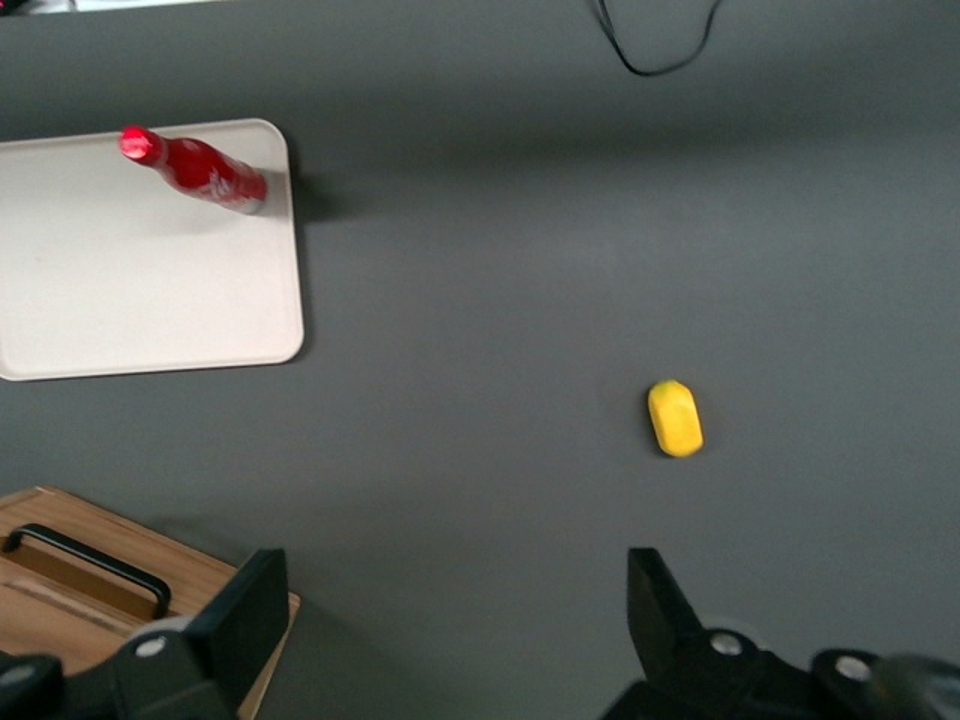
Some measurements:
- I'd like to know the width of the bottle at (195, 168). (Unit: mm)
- approx. 49 mm
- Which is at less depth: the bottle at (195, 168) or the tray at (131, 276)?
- the bottle
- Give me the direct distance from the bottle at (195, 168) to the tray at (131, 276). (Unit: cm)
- approx. 22.1 cm
